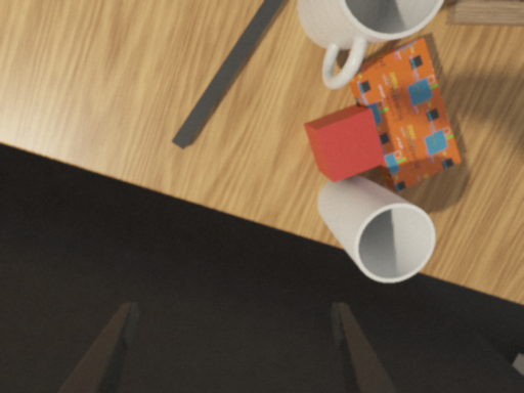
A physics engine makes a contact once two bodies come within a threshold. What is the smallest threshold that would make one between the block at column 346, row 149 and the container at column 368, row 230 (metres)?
0.010 m

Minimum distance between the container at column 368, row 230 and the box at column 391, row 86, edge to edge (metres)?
0.015 m

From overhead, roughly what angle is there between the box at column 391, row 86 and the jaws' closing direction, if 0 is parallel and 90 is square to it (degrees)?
65°

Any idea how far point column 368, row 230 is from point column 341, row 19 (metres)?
0.207 m

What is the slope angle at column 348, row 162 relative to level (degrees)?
0°

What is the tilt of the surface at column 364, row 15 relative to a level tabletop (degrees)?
0°

